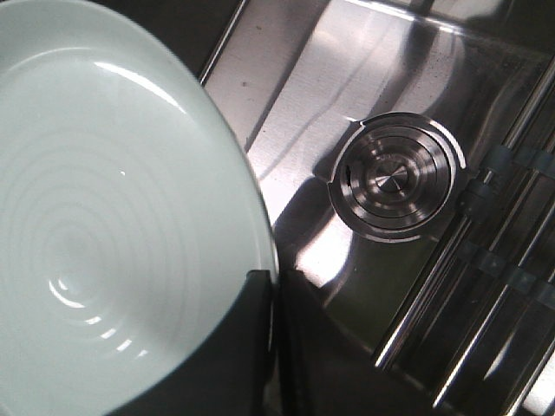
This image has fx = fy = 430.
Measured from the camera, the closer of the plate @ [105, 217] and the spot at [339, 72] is the plate @ [105, 217].
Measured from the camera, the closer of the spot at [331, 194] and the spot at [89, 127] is the spot at [89, 127].
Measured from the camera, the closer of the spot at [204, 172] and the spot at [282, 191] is the spot at [204, 172].
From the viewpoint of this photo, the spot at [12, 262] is 6.4 inches away.
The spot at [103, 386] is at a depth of 5.8 inches.
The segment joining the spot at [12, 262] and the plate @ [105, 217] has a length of 1.6 inches.
